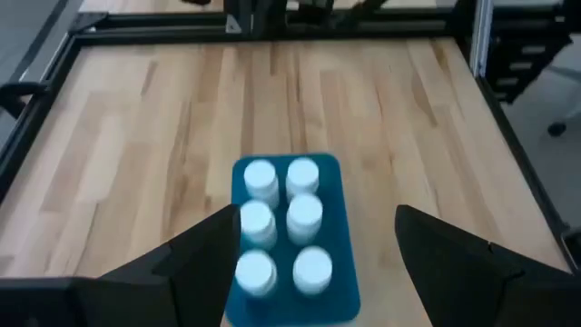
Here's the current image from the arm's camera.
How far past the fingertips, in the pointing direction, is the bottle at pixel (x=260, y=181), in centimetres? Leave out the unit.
20.8

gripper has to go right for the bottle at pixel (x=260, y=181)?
no

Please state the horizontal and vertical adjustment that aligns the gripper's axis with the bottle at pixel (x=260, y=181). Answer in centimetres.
left by 4.7 and down by 7.3

